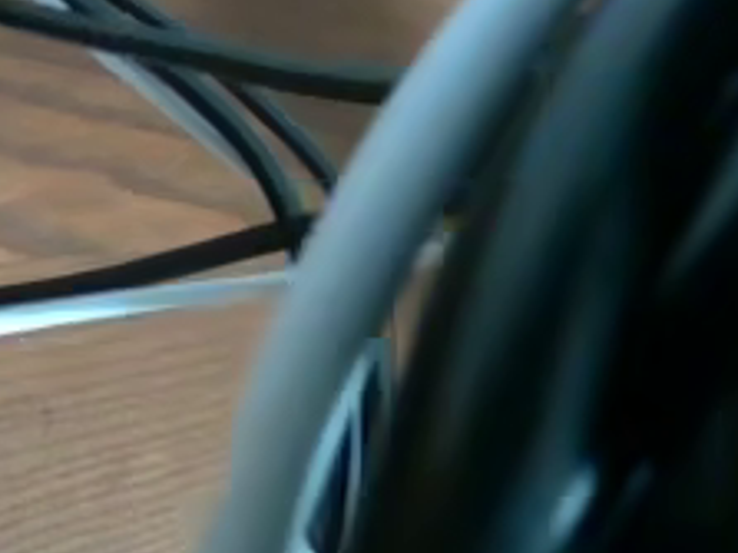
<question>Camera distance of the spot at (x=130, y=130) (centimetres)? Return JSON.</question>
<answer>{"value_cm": 27.3}</answer>
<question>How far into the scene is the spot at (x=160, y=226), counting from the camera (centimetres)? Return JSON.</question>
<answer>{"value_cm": 27.9}</answer>
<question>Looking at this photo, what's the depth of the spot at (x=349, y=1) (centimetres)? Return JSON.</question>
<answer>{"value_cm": 36.8}</answer>
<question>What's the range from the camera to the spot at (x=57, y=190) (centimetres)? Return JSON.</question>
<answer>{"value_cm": 24.9}</answer>
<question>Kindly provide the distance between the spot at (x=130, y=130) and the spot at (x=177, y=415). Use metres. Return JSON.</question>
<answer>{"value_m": 0.075}</answer>
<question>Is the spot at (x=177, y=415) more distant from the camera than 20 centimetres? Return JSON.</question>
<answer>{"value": true}</answer>
